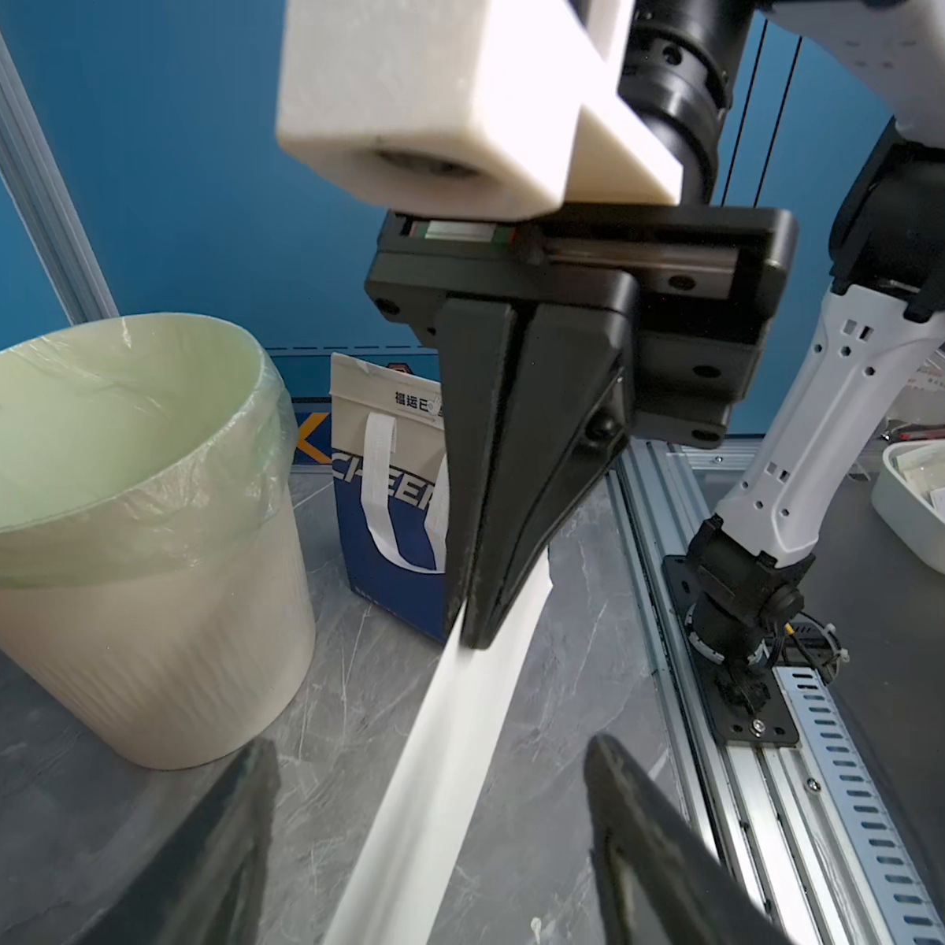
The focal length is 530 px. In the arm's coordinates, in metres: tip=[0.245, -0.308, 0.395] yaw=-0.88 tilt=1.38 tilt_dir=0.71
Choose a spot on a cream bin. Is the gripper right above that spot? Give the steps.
Cream bin: pixel (153, 655)
Where the gripper would land: (448, 846)
Gap right in the image: about -0.214 m
Gap up in the image: about 0.173 m
Image right, in the arm's axes = (cos(yaw), sin(yaw)) = (cos(-0.88), sin(-0.88)) = (0.637, -0.771)
Image up, in the arm's axes = (-sin(yaw), cos(yaw)) = (0.771, 0.637)
Move = gap right * image right + gap up * image up = -0.214 * (0.637, -0.771) + 0.173 * (0.771, 0.637) = (-0.003, 0.275) m
Target = tip + move = (0.245, -0.308) + (-0.003, 0.275) = (0.242, -0.033) m
Distance to move = sqrt((-0.003)^2 + 0.275^2) = 0.275 m
Lined up (within 0.02 m)? 0.275 >= 0.02, so no
